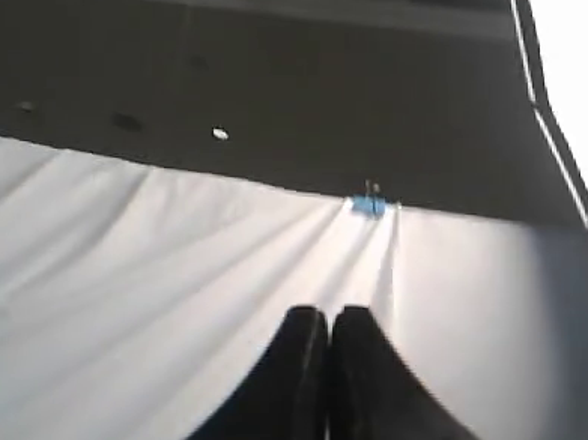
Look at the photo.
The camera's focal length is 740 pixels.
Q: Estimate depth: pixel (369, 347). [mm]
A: The depth is 100 mm.
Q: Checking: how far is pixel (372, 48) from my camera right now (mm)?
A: That's 1816 mm.
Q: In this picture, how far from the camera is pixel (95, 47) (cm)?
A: Approximately 205 cm.
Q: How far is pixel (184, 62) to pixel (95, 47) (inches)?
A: 10 in
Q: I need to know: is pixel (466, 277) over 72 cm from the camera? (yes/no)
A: yes
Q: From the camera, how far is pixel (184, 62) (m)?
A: Maybe 2.00 m.
